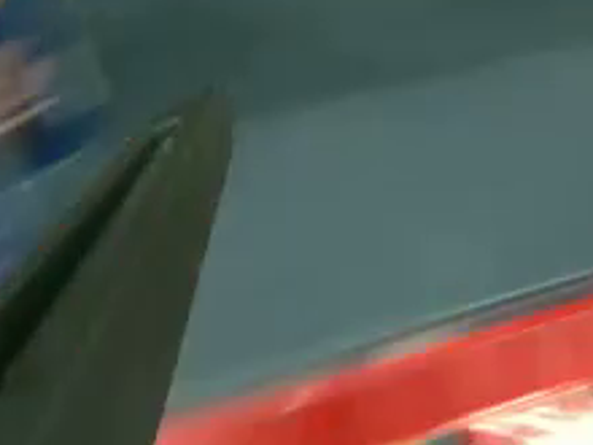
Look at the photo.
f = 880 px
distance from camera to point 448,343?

333 millimetres

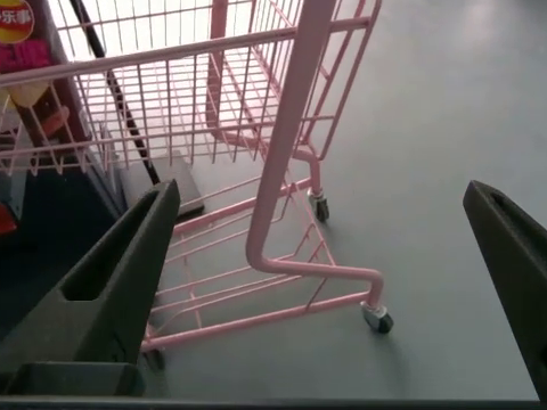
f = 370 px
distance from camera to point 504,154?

1345 millimetres

